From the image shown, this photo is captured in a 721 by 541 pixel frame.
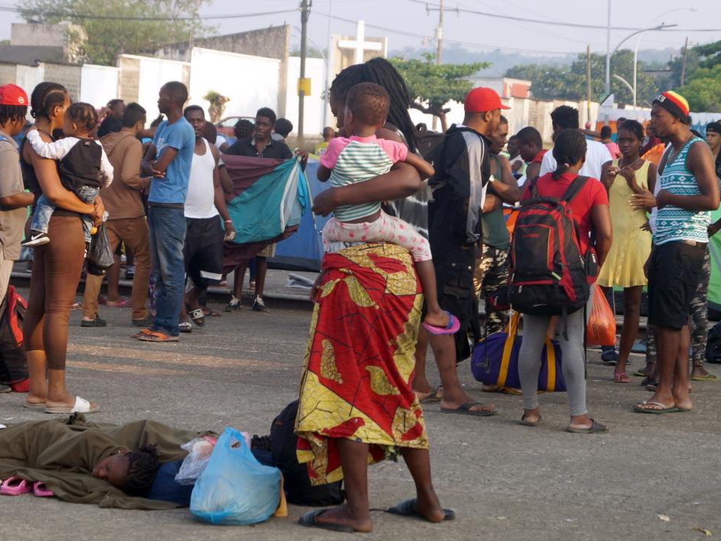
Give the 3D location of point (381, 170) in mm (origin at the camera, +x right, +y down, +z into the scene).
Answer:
(86, -421, 4737)

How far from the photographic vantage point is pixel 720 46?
46.2 metres

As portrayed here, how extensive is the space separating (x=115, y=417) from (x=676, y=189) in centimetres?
371

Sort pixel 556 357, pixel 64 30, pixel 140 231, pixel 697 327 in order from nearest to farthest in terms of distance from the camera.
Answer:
pixel 556 357
pixel 697 327
pixel 140 231
pixel 64 30

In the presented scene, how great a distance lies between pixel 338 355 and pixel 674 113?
3541mm

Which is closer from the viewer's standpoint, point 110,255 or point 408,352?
point 408,352

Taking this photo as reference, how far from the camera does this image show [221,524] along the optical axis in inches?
177

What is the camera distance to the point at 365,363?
4492mm

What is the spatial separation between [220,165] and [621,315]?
14.3ft

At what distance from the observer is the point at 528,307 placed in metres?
6.38

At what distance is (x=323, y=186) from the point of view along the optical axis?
40.8 ft

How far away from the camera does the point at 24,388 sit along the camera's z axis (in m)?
7.23

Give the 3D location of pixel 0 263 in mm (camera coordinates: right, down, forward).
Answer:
(-2303, -46, 7126)

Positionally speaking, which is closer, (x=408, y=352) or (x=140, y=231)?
(x=408, y=352)

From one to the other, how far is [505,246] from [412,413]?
11.5 ft

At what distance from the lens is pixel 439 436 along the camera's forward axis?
6.27m

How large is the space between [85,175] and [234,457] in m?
2.58

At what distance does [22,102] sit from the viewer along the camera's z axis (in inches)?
277

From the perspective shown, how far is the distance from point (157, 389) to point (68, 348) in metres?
1.76

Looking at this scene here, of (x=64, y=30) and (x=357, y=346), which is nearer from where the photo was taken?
(x=357, y=346)

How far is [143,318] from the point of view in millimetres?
10121

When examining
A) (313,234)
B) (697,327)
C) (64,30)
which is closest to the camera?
(697,327)

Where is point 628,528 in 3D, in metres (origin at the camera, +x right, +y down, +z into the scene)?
(1.10, 1.06, 4.68)
